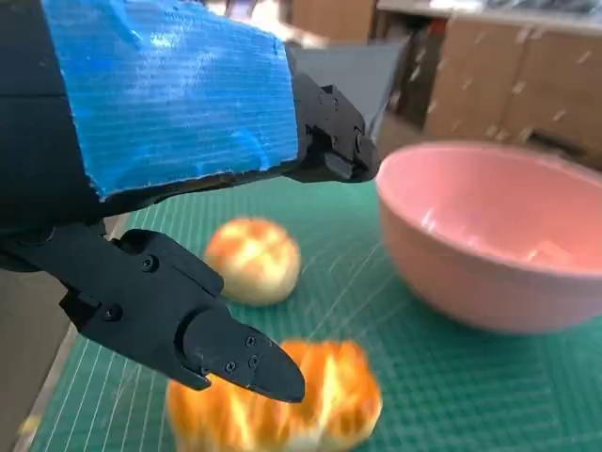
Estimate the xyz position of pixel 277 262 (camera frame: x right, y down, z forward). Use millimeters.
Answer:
(-17, 26, 280)

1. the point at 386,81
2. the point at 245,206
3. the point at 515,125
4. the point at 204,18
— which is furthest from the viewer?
the point at 515,125

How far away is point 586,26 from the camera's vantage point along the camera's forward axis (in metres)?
1.733

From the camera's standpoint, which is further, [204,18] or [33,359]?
[33,359]

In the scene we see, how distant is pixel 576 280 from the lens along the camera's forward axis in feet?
0.633

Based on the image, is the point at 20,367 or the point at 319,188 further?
the point at 319,188

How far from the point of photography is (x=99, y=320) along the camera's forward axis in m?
0.075

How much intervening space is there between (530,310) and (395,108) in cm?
300.0

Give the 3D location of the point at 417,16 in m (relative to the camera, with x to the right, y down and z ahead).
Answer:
(0.847, -1.528, 2.638)

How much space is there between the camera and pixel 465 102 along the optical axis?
2.383m

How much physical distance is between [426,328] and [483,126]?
2359 millimetres

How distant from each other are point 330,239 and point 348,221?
0.146 ft

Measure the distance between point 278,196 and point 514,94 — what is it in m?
2.173

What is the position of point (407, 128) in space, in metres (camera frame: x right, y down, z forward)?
(0.811, -0.750, 2.765)

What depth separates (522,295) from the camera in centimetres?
21.1

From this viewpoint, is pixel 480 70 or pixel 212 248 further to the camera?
pixel 480 70

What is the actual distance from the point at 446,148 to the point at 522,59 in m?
2.160

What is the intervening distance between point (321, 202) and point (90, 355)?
0.284 m

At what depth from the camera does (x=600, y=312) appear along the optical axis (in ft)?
0.717

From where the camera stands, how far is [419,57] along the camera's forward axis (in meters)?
2.683

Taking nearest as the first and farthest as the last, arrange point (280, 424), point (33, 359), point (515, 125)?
point (280, 424) → point (33, 359) → point (515, 125)

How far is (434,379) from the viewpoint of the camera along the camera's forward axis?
242 mm

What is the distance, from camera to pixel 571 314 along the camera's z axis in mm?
218
